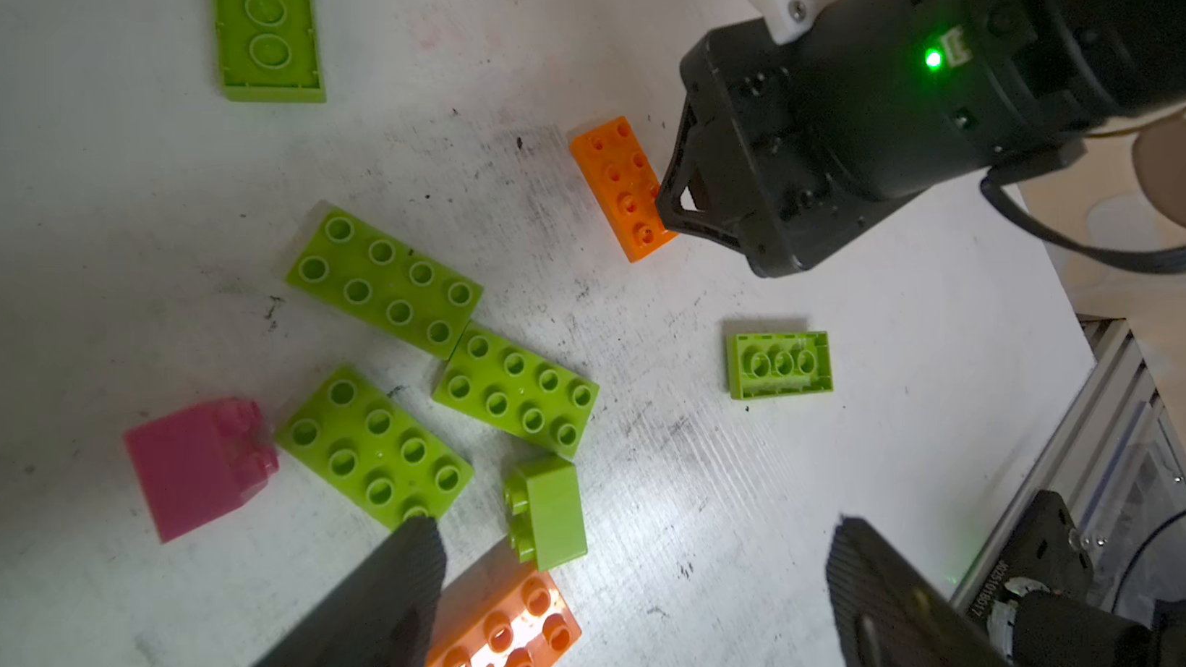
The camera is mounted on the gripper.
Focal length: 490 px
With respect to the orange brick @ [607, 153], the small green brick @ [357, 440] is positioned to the left in the frame.
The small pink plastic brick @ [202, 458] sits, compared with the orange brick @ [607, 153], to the left in the photo.
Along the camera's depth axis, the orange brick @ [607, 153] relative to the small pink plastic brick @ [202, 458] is farther.
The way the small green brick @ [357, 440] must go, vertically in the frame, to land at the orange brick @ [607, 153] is up.
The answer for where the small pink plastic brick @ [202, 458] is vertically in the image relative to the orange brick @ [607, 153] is down.
